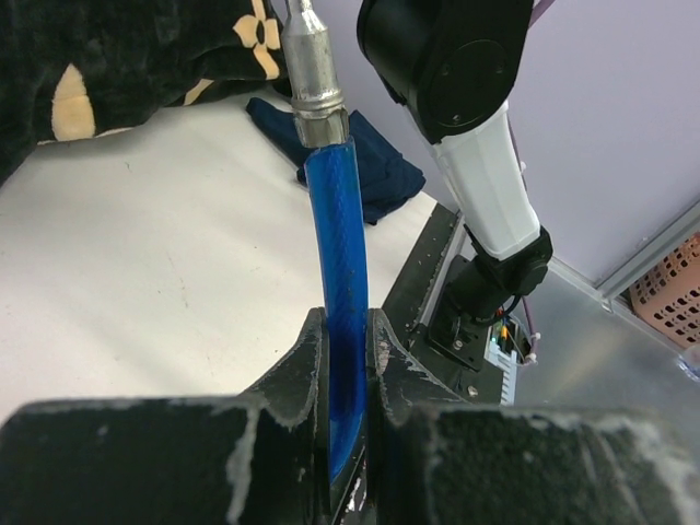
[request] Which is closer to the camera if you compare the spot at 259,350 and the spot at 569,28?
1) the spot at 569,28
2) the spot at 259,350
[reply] 2
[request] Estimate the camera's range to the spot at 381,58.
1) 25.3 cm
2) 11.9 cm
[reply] 1
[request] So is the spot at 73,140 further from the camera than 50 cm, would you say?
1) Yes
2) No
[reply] 2
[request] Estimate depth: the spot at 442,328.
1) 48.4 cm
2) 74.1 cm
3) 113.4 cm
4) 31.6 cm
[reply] 1
